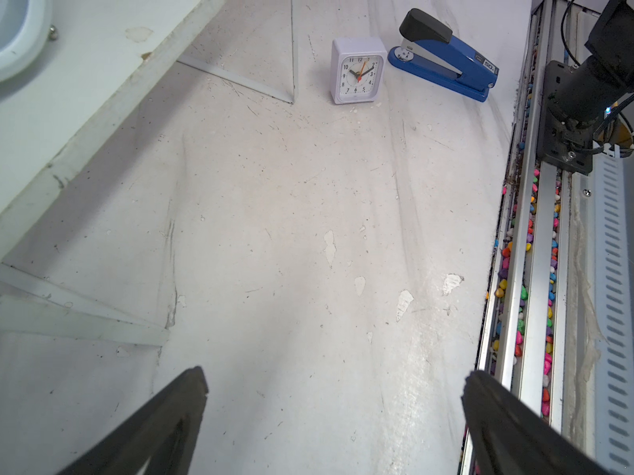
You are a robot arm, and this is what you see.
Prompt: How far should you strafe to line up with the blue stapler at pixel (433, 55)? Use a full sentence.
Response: Measured left/right from the fingertips, the blue stapler at pixel (433, 55) sits 13.4 cm right.

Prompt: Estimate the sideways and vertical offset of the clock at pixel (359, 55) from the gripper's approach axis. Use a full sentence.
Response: In gripper coordinates, pointing the fingers straight at the clock at pixel (359, 55) calls for a shift of 2.3 cm right and 12.1 cm up.

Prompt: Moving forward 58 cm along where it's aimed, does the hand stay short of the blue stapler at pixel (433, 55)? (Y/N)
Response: N

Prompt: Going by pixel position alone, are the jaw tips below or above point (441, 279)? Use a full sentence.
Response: In the picture, the jaw tips are below point (441, 279).

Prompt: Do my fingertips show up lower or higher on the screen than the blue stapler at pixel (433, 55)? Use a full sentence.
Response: In the image, the fingertips appear lower than the blue stapler at pixel (433, 55).

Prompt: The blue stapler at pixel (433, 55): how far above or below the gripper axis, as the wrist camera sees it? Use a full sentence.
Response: Seen from the wrist camera, the blue stapler at pixel (433, 55) sits off the gripper axis vertically, at 12.9 cm up.

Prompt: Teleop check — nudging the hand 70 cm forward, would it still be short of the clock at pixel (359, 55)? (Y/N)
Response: N

